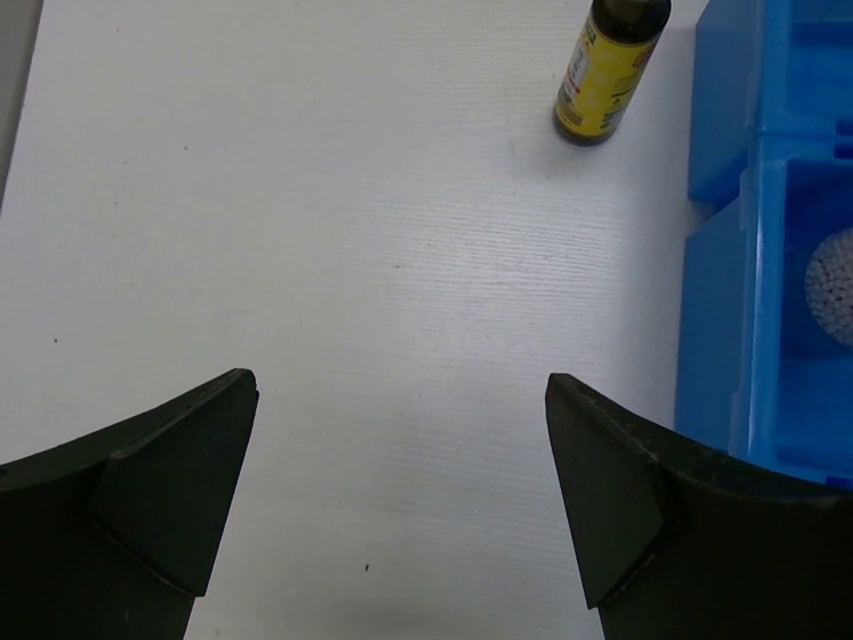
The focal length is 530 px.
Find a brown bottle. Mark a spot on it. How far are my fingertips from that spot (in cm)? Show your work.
Where the fingertips would meet: pixel (397, 384), depth ≈ 14.9 cm
Brown bottle: pixel (617, 40), depth ≈ 25.2 cm
Ahead = object depth − fingertip depth = 25.2 − 14.9 = 10.3 cm
Right of the fingertips ≈ 10.3 cm
Down from the fingertips ≈ -15.5 cm
Total distance = √(ahead² + right² + down²) = √(10.3² + 10.3² + (-15.5)²) = 21.3 cm
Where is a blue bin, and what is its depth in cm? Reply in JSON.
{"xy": [775, 59], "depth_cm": 23.3}
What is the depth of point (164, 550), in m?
0.099
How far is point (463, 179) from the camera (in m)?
0.355
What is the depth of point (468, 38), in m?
0.368
